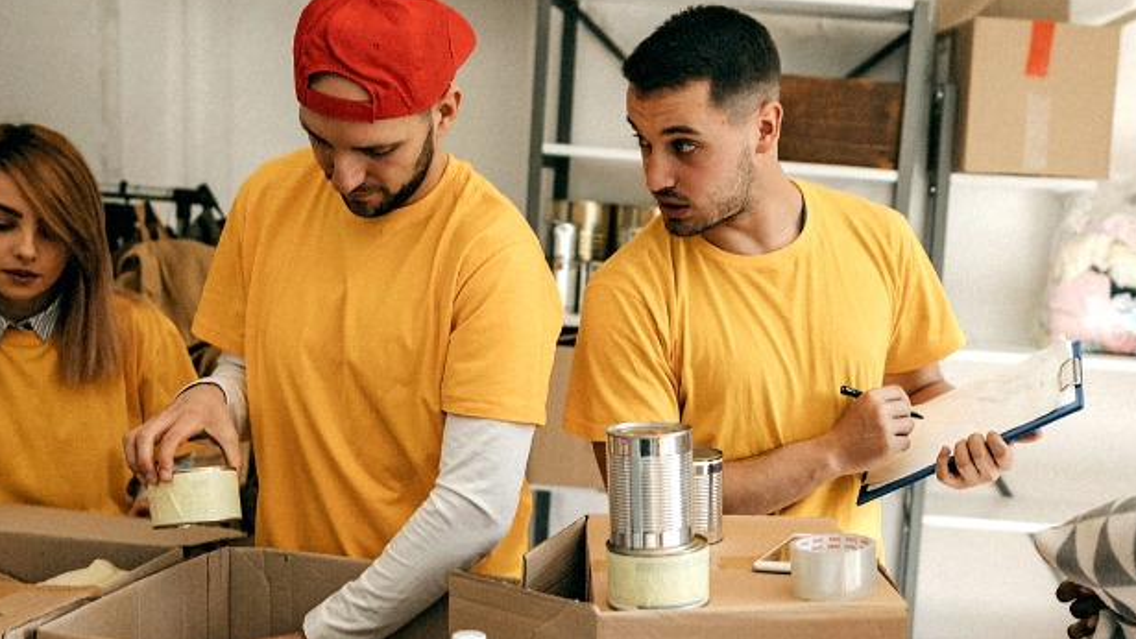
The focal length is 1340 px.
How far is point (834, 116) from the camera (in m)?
3.111
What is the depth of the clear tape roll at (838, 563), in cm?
108.5
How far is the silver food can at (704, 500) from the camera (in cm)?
110.8
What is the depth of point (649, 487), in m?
1.005
